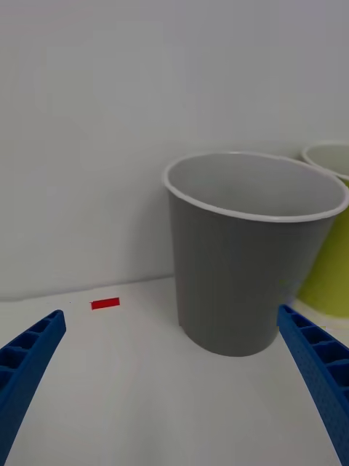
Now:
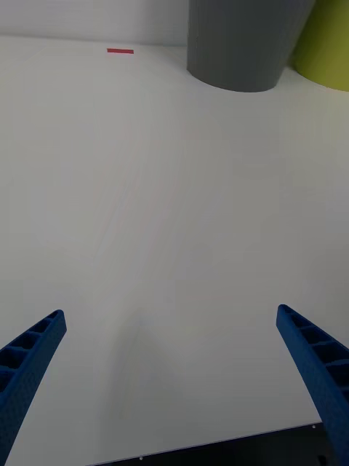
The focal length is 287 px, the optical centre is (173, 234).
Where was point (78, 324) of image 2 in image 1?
out of view
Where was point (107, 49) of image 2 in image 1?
[92, 304]
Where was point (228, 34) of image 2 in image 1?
[224, 319]
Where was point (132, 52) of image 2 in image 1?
[118, 301]
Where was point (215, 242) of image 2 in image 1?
out of view
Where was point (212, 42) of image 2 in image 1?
[207, 321]
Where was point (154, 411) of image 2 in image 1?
out of view
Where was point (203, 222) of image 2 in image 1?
out of view
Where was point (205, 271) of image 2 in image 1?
out of view
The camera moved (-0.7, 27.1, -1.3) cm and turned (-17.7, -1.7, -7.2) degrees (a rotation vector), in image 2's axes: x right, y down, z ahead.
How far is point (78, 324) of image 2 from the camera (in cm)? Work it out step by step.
Same point in image 1: out of view, so can't triangulate
Estimated depth ≈ 18.8 cm
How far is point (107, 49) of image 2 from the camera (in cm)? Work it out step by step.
Same point in image 1: (92, 304)
Lens distortion: small
With the camera's turn undone = (92, 304) rotated by (17.7, 1.7, 7.2) degrees = (100, 204)
Parallax in y = 204 - 49 = 155 px
Pixels from centre = 204 - 234 = -30 px
Depth = (focal length × move down - pixels from centre × move ahead) / parallax = (287 × 27.1 - (-30) × (-1.3)) / 155 = (7777.7 - 39) / 155 = 7738.7 / 155 = 49.9 cm
